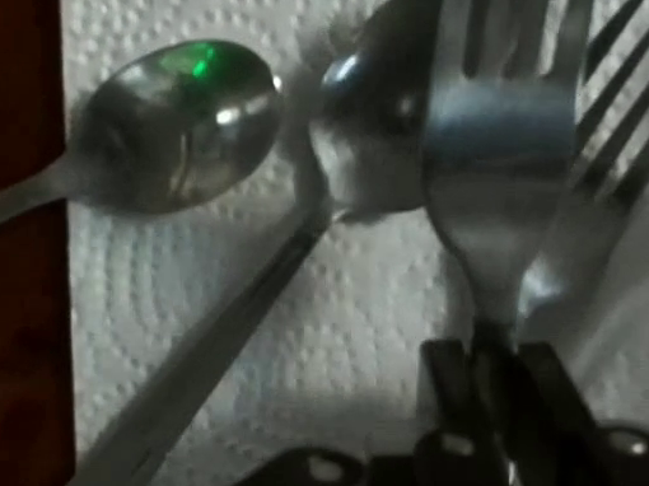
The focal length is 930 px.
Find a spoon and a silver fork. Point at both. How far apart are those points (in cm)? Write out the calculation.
Spoon: pixel (173, 134), depth ≈ 17.0 cm
Silver fork: pixel (495, 143), depth ≈ 16.3 cm
Gap across the image ≈ 5.8 cm
Depth gap = 17.0 − 16.3 = 0.7 cm
Straight-line distance = √(gap across the image² + depth gap²) = √(5.8² + 0.7²) = 5.8 cm
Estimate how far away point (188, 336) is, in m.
0.185
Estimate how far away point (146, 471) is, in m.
0.109
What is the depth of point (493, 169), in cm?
16.4
